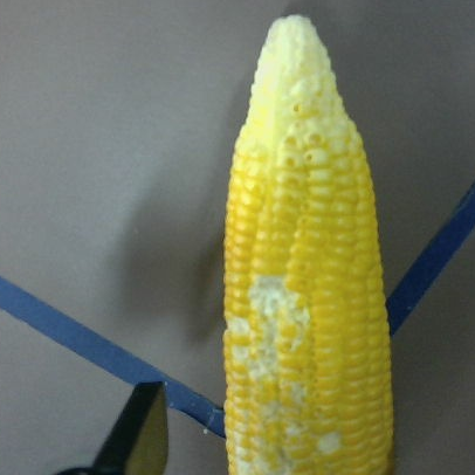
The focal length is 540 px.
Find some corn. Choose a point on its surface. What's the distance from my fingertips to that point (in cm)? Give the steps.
Where the fingertips would meet: at (327, 390), depth: about 16.0 cm
Corn: at (309, 410), depth: about 14.5 cm
Forward = object depth - fingertip depth = 14.5 - 16.0 = -1.5 cm
Right of the fingertips: about -0.6 cm
Down from the fingertips: about 0.0 cm
Total distance = sqrt(forward^2 + right^2 + down^2) = sqrt((-1.5)^2 + (-0.6)^2 + 0.0^2) = 1.6 cm
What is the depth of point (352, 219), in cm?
14.4
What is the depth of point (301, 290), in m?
0.141
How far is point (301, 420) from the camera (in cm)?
14.5
